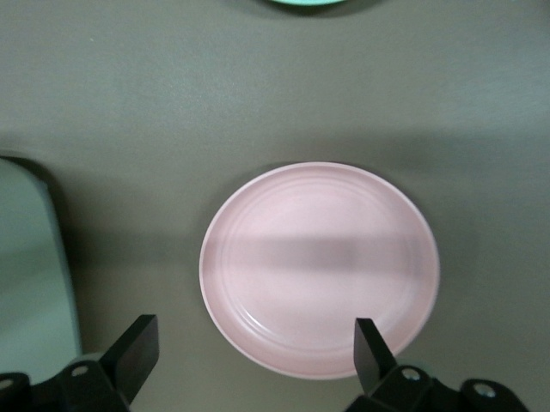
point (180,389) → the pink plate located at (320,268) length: 201 mm
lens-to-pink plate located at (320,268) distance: 299 mm
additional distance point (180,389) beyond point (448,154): 79 mm
